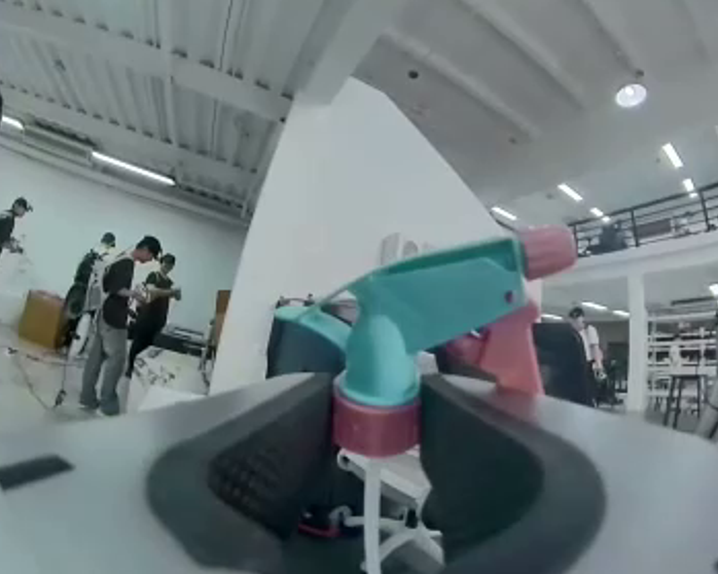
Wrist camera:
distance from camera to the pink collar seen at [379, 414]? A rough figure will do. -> 0.1 meters
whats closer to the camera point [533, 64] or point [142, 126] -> point [142, 126]
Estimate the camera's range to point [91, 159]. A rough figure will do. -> 3.4 meters
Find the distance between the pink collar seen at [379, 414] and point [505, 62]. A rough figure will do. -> 5.4 meters
